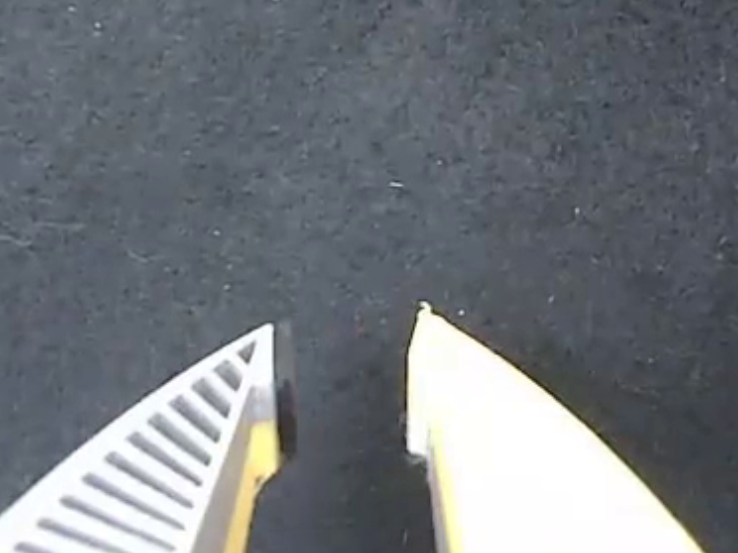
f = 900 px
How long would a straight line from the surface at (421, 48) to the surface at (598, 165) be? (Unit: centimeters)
3.9 centimeters
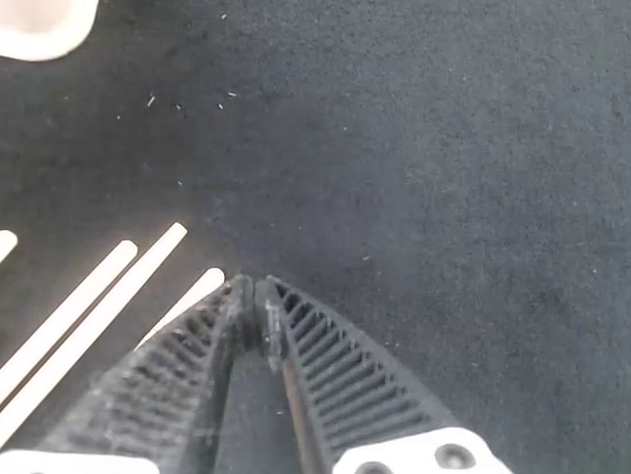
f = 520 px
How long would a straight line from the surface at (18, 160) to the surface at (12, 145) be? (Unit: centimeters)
0.5 centimeters
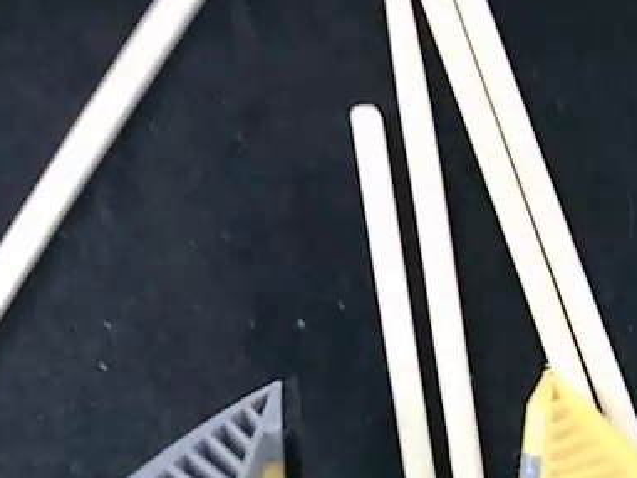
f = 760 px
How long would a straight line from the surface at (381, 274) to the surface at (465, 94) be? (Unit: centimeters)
3.8 centimeters
